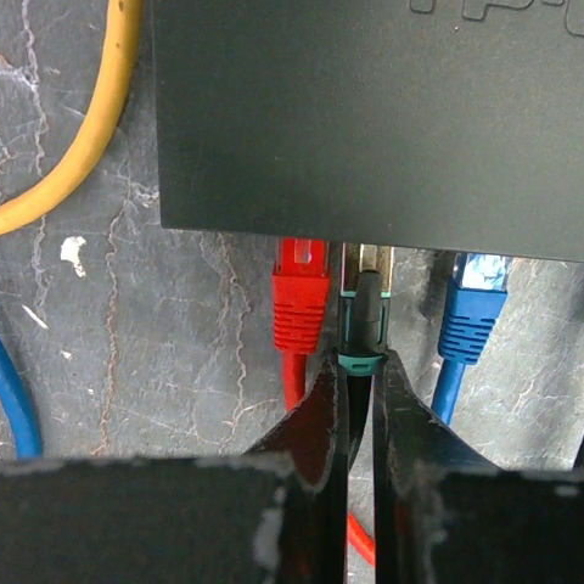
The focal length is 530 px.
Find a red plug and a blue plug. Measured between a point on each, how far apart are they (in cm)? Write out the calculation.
Red plug: at (299, 298), depth ~ 12.4 cm
Blue plug: at (471, 310), depth ~ 12.9 cm
Difference in the image plane ~ 4.1 cm
Depth difference = 12.9 - 12.4 = 0.5 cm
Straight-line distance = sqrt(difference in the image plane**2 + depth difference**2) = sqrt(4.1**2 + 0.5**2) = 4.1 cm
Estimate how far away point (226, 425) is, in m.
0.159
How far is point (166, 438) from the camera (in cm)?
15.9
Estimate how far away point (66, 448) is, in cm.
15.8
